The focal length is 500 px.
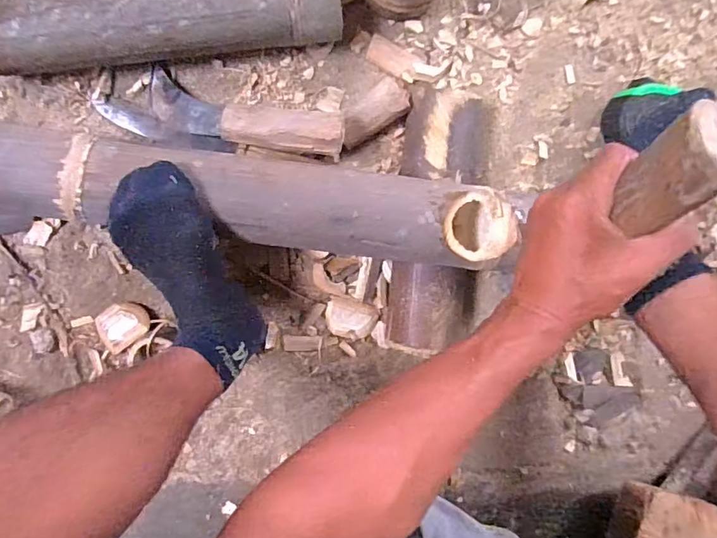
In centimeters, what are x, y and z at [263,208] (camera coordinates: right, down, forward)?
(-8.8, -5.5, 45.1)

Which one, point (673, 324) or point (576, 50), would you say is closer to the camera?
point (673, 324)

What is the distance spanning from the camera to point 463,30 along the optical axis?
0.56 m

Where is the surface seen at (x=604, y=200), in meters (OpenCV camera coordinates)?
(0.158, -0.045, 0.330)

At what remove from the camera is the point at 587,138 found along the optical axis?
58.4 centimetres

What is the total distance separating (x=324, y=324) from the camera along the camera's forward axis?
58.8cm

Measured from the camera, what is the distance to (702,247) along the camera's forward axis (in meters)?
0.61

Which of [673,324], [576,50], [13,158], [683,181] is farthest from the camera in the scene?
[576,50]

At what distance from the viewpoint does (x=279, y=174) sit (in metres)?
0.45

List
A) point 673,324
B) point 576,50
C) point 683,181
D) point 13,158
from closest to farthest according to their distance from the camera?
1. point 683,181
2. point 673,324
3. point 13,158
4. point 576,50

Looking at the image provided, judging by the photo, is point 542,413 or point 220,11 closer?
point 220,11

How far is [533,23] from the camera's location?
1.854 ft

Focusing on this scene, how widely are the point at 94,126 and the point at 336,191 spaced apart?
29.1cm

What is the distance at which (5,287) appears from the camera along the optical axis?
54.3cm

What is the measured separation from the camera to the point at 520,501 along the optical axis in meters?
0.61

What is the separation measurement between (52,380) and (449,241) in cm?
48.3

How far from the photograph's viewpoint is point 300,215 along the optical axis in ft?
1.50

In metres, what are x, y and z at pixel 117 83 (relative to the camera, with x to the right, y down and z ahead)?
(-0.261, -0.201, 0.520)

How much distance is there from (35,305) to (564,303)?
55.0cm

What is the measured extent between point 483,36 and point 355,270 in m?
0.30

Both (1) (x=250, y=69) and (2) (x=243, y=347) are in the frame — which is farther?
(1) (x=250, y=69)

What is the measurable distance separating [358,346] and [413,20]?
373 mm

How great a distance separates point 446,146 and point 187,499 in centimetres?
49.5
